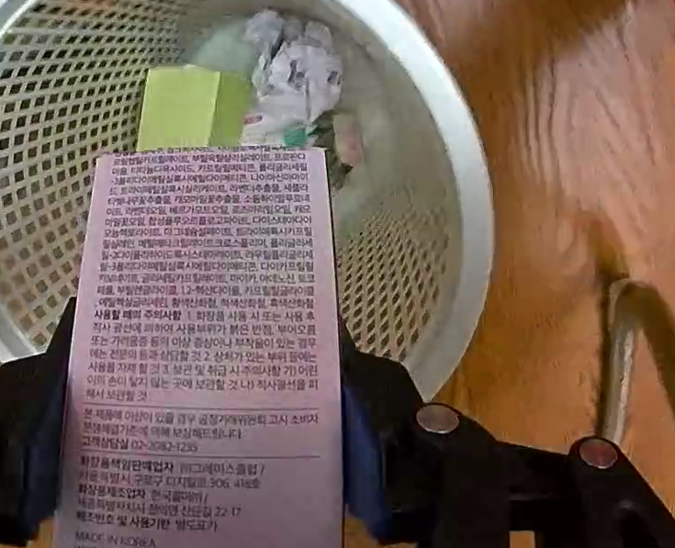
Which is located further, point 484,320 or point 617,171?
point 484,320

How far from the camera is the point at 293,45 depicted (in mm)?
319

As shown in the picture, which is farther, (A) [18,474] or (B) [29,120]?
(B) [29,120]

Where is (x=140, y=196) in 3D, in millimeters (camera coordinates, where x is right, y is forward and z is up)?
(-38, 103, 15)

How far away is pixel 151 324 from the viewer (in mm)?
93

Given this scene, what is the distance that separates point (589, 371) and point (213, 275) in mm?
474

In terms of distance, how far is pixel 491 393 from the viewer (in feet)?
1.663

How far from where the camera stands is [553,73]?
0.378 metres

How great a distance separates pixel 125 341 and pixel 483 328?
0.421 metres

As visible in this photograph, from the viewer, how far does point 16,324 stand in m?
0.262

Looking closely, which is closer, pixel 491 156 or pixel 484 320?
pixel 491 156

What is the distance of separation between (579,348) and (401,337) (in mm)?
291

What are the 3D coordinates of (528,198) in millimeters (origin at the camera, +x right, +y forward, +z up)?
(151, 422, 52)

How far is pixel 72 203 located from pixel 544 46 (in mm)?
344

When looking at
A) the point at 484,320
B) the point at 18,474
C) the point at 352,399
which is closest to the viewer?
the point at 18,474

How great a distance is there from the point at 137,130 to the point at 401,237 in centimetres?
19.7

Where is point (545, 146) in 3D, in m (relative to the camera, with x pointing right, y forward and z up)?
(0.163, 0.403, 0.089)

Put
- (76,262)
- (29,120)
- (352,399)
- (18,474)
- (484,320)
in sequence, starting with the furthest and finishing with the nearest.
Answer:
(484,320), (76,262), (29,120), (352,399), (18,474)

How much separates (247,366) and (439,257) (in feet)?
0.500

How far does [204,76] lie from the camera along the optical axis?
1.087ft

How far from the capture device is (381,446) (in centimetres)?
8.1

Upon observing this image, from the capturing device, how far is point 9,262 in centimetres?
27.0

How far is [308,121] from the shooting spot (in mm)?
370
